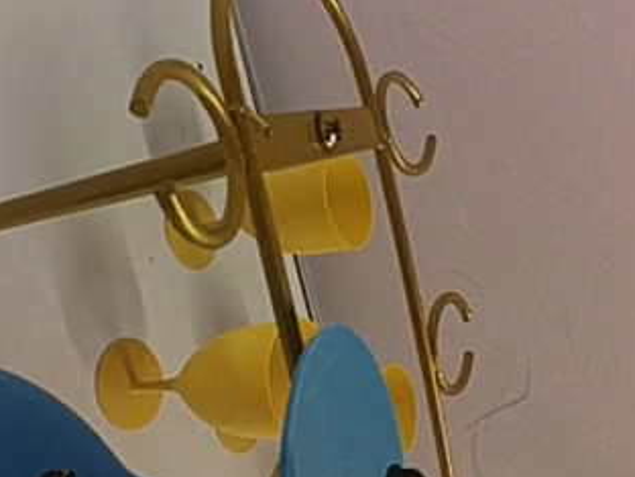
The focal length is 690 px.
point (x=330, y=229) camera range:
53.8 cm
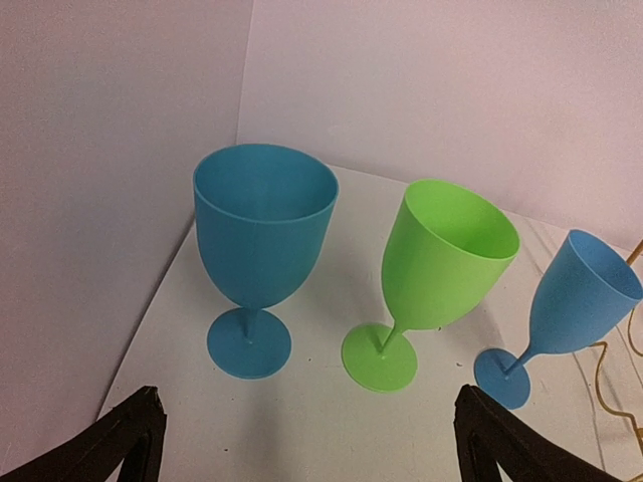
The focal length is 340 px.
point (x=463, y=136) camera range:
53.9 cm
